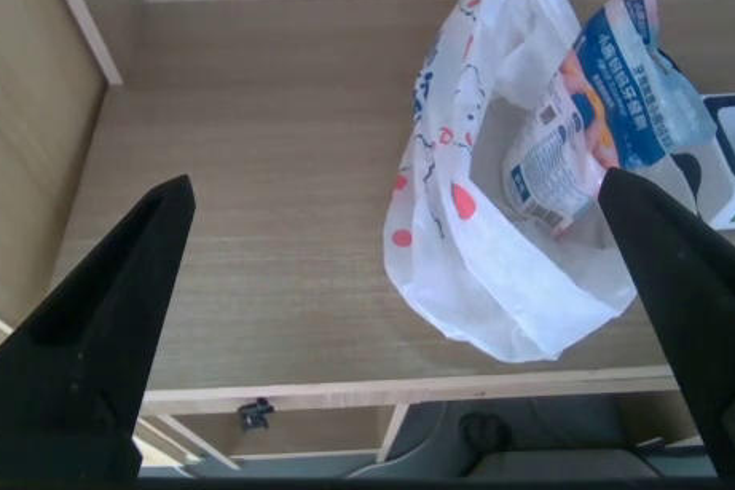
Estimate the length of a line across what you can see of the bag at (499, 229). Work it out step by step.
True size ≈ 28.2 cm
Endpoints: (453, 10), (527, 359)
Size in pixels = √((527 - 453)² + (359 - 10)²) = 357 px
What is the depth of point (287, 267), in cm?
42.5
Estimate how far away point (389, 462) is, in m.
0.96
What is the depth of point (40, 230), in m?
0.44
